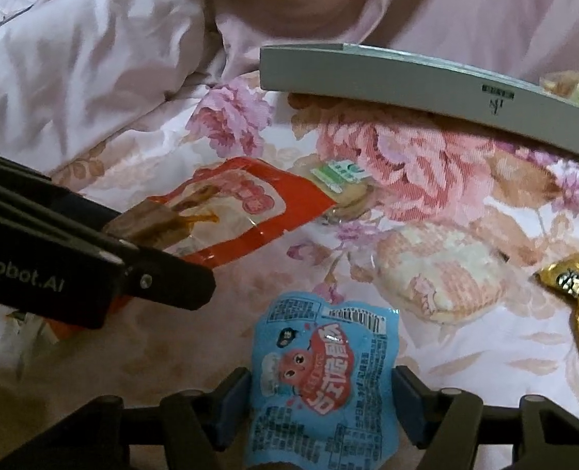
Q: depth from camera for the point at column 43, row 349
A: Around 6.7 in.
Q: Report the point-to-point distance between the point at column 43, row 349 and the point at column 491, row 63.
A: Straight line: 24.7 in.
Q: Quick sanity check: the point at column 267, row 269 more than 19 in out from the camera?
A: no
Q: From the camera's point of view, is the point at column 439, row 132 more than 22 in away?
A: no
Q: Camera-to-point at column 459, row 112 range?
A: It's about 9.8 in away.
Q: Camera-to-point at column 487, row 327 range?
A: 7.3 in.
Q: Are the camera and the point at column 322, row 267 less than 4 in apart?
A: no
